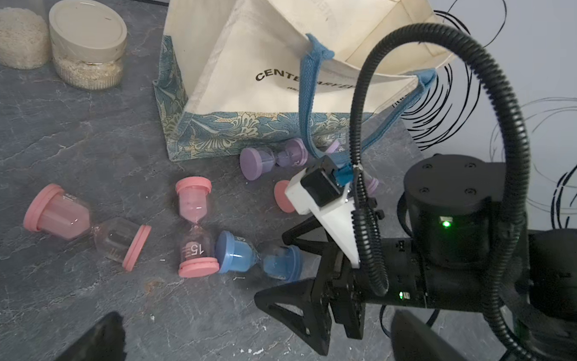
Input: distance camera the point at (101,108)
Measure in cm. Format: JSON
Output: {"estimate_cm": 33.7}
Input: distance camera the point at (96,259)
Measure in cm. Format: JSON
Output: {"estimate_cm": 27.5}
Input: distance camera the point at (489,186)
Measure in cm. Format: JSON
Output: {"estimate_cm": 20.5}
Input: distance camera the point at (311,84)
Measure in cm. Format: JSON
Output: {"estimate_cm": 26.9}
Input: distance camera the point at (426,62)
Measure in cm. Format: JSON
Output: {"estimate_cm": 40.6}
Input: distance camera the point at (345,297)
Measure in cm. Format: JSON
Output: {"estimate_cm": 25.9}
